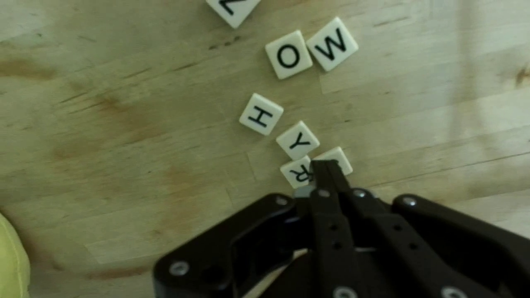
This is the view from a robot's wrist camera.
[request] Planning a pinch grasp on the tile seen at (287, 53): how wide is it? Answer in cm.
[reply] 1.8 cm
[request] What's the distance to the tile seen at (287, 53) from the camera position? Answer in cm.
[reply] 14.9 cm
